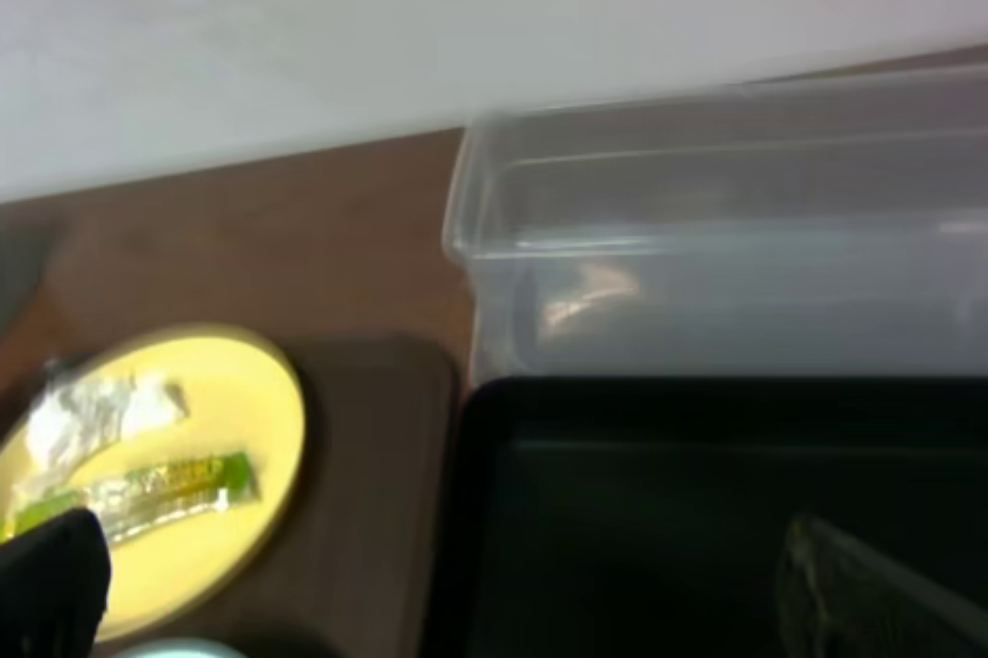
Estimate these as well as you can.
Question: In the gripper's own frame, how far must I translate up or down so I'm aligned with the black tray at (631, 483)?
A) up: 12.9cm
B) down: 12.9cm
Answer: B) down: 12.9cm

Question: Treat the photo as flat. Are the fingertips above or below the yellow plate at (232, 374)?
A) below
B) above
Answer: A) below

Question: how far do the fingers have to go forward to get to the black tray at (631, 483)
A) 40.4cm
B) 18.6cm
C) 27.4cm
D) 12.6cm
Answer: B) 18.6cm

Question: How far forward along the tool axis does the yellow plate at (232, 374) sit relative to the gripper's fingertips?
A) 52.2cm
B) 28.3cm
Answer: B) 28.3cm

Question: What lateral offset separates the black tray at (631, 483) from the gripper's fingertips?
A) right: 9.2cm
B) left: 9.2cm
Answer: A) right: 9.2cm

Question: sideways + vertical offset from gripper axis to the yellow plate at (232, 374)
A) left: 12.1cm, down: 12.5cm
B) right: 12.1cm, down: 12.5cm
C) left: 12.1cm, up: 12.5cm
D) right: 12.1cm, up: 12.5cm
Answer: A) left: 12.1cm, down: 12.5cm

